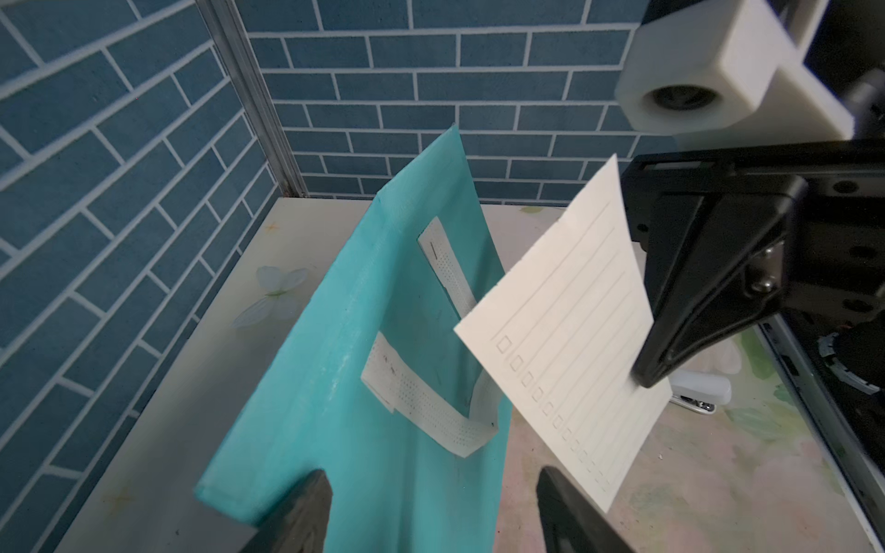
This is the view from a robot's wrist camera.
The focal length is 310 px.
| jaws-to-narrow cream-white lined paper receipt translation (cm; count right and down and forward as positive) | 4.0, -3.2, 2.4 |
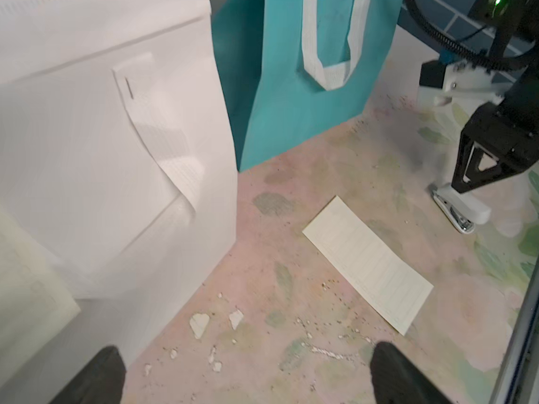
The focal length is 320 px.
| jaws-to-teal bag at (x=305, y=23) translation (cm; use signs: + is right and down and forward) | 5.5, -6.8, 25.7 |
